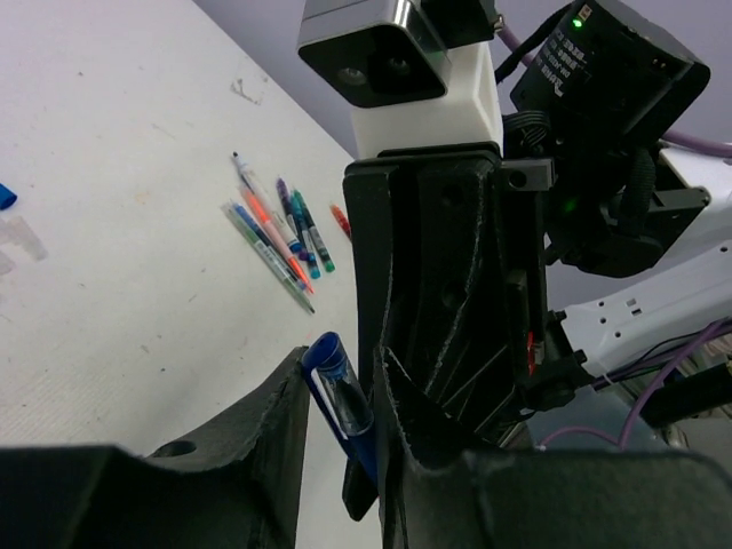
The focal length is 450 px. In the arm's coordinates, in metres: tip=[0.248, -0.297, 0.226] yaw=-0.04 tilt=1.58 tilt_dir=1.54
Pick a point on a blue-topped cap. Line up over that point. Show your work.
Blue-topped cap: at (326, 357)
Going straight down, the gripper lands at: (150, 506)
Gap right in the image ≈ -0.017 m, ignoring height (the point only appears right of the landing spot because of the viewpoint)
Gap up in the image ≈ -0.017 m, ignoring height (the point only appears above the landing spot because of the viewpoint)
Image right, in the arm's axes = (cos(yaw), sin(yaw)) = (cos(-0.04), sin(-0.04)) = (0.999, -0.040)
Image up, in the arm's axes = (-sin(yaw), cos(yaw)) = (0.040, 0.999)
Move = gap right × image right + gap up × image up = -0.017 × (0.999, -0.040) + (-0.017) × (0.040, 0.999) = (-0.018, -0.016) m
New position = tip + move = (0.248, -0.297) + (-0.018, -0.016) = (0.230, -0.313) m
Length of the move = √((-0.018)² + (-0.016)²) = 0.024 m
Already lined up (within 0.02 m)? 0.024 ≥ 0.02, so no
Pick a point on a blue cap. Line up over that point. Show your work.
Blue cap: at (8, 197)
Going straight down, the gripper lands at: (150, 506)
Gap right in the image ≈ -0.161 m
Gap up in the image ≈ 0.174 m
Image right, in the arm's axes = (cos(yaw), sin(yaw)) = (cos(-0.04), sin(-0.04)) = (0.999, -0.040)
Image up, in the arm's axes = (-sin(yaw), cos(yaw)) = (0.040, 0.999)
Move = gap right × image right + gap up × image up = -0.161 × (0.999, -0.040) + 0.174 × (0.040, 0.999) = (-0.154, 0.180) m
New position = tip + move = (0.248, -0.297) + (-0.154, 0.180) = (0.094, -0.117) m
Length of the move = √((-0.154)² + 0.180²) = 0.237 m
Already lined up (within 0.02 m)? 0.237 ≥ 0.02, so no
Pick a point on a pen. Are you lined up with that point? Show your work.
Pen: at (263, 251)
Going straight down, the gripper lands at: (150, 506)
Gap right in the image ≈ 0.031 m
Gap up in the image ≈ 0.244 m
Image right, in the arm's axes = (cos(yaw), sin(yaw)) = (cos(-0.04), sin(-0.04)) = (0.999, -0.040)
Image up, in the arm's axes = (-sin(yaw), cos(yaw)) = (0.040, 0.999)
Move = gap right × image right + gap up × image up = 0.031 × (0.999, -0.040) + 0.244 × (0.040, 0.999) = (0.041, 0.243) m
New position = tip + move = (0.248, -0.297) + (0.041, 0.243) = (0.289, -0.054) m
Length of the move = √(0.041² + 0.243²) = 0.246 m
Lined up (within 0.02 m)? 0.246 ≥ 0.02, so no
